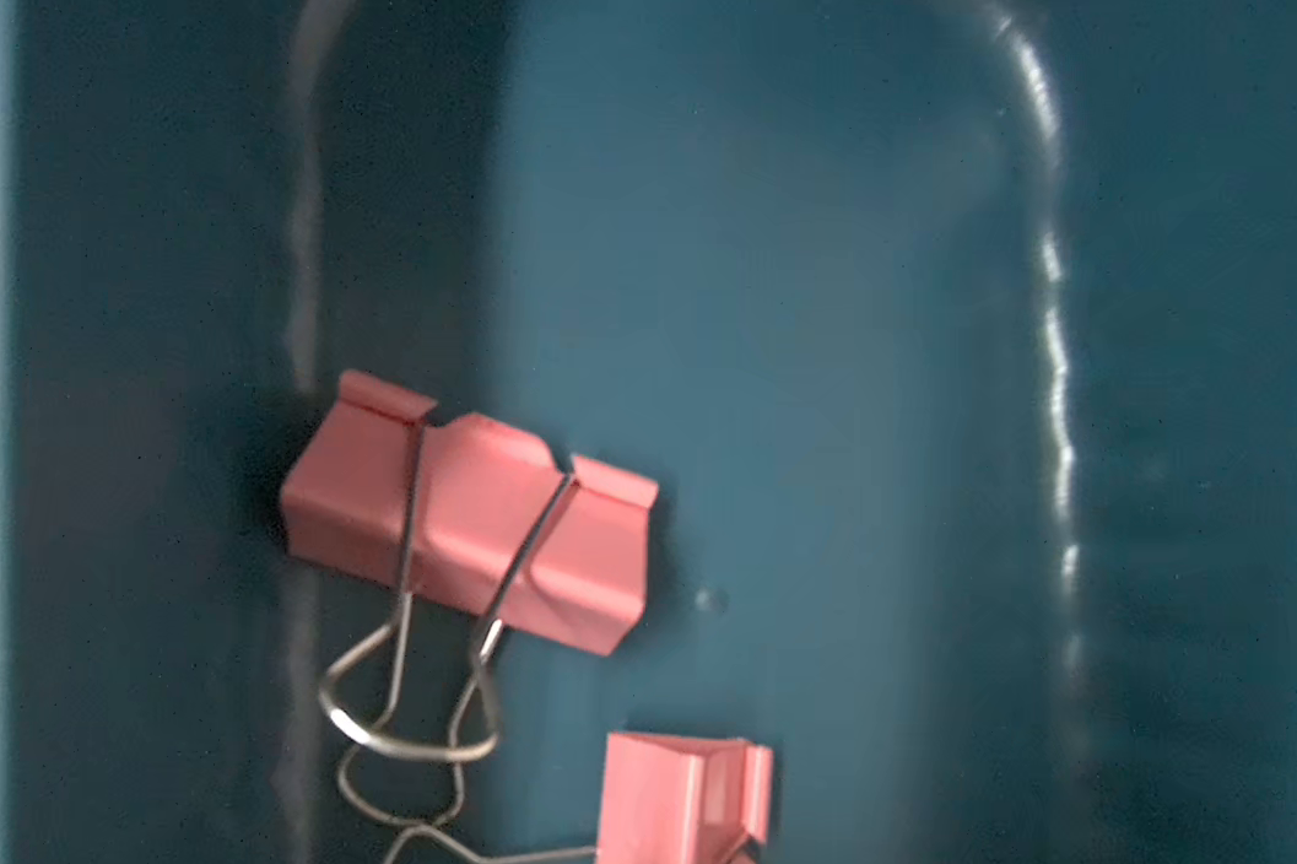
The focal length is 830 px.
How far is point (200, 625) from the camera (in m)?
0.099
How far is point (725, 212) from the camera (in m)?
0.142
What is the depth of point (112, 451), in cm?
7.9
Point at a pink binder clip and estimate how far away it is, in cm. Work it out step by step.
Pixel: (450, 511)
Endpoints: (384, 754), (510, 426)
Apparent size = √((510 - 384)² + (754 - 426)²) = 351 px
Physical size ≈ 5.1 cm
Distance from the camera = focal length · physical size / apparent size = 830 · 5.1 / 351 = 12.1 cm
